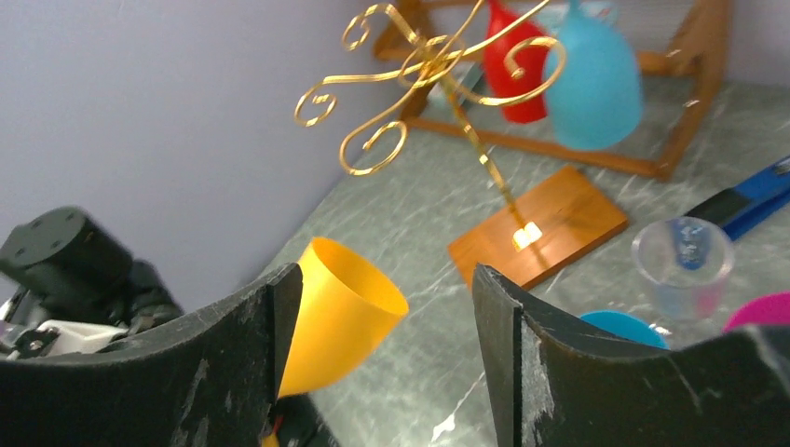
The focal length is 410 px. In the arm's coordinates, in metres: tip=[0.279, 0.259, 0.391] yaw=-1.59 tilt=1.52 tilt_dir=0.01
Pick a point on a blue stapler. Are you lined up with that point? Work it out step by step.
Blue stapler: pixel (747, 202)
Going straight down, the gripper lands at: (578, 433)
Error right in the image ≈ 0.218 m
Error up in the image ≈ 0.180 m
Image right, in the arm's axes = (cos(yaw), sin(yaw)) = (cos(-1.59), sin(-1.59)) = (-0.019, -1.000)
Image up, in the arm's axes = (-sin(yaw), cos(yaw)) = (1.000, -0.019)
Move = error right × image right + error up × image up = 0.218 × (-0.019, -1.000) + 0.180 × (1.000, -0.019) = (0.176, -0.221) m
Goal = tip + move = (0.279, 0.259) + (0.176, -0.221) = (0.455, 0.038) m
Distance to move = √(0.176² + (-0.221)²) = 0.283 m
Lined up (within 0.02 m)? 0.283 ≥ 0.02, so no
